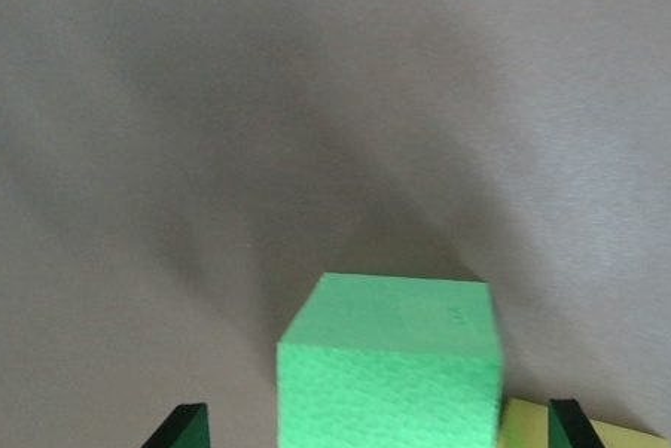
Question: In 3D, how far are the fingertips from the green block at pixel [392, 423]? Roughly is fine. Reply in plain English.
Answer: 7 millimetres.

